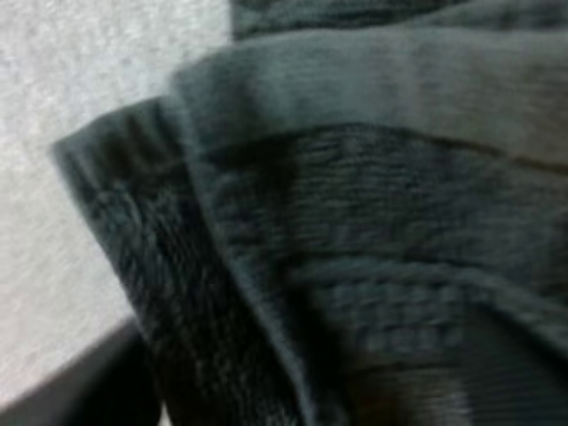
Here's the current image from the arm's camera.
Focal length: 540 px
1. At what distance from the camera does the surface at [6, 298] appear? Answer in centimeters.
Approx. 20.8 cm.
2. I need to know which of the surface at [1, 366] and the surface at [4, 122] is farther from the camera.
The surface at [1, 366].
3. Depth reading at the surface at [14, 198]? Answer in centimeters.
Approx. 18.6 cm.
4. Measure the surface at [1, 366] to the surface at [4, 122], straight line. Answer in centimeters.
Approx. 10.9 cm.
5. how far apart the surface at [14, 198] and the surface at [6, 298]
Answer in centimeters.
Approx. 4.5 cm.
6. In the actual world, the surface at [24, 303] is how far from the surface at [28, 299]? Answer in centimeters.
Approx. 0.4 cm.
